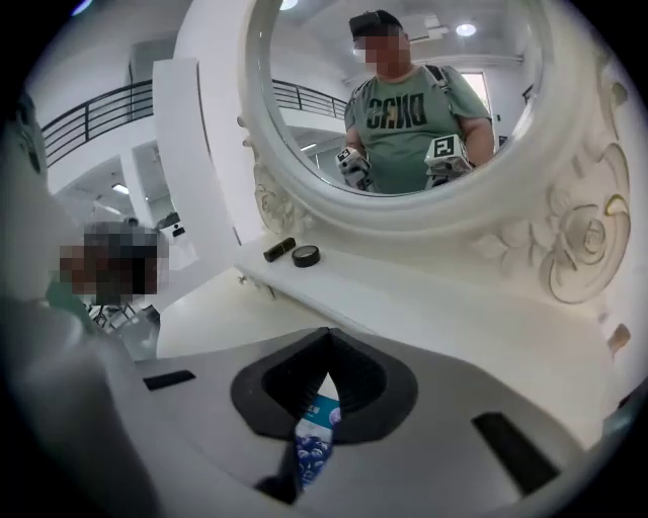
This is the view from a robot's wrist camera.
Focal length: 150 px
**Depth to the surface at column 280, row 328, please. I need it in mm. Reply in plain English.**
Roughly 260 mm.

**For my depth test, please say which of the surface at column 458, row 319 and the surface at column 309, row 180 is the farther object. Reply in plain English.**
The surface at column 309, row 180, it's more distant.

**How much distance separates the camera from the surface at column 394, row 221 in mm? Reply in plain English.**
About 172 mm.

**how much deeper in the frame is the surface at column 260, row 210 than the surface at column 251, row 264
I need it in mm. Reply in plain English.**
Looks like 86 mm.

